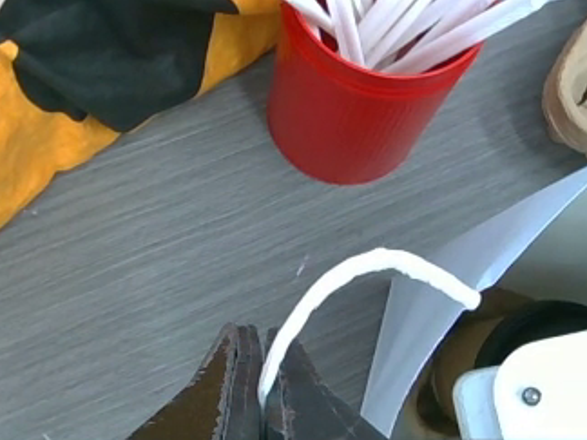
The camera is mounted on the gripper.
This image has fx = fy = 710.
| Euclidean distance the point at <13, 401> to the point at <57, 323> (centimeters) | 5 |
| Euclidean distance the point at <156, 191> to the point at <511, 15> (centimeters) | 25 |
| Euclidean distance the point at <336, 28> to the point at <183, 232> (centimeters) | 17 |
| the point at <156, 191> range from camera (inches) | 18 |
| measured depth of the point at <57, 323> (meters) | 0.44 |
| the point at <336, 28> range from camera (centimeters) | 38 |
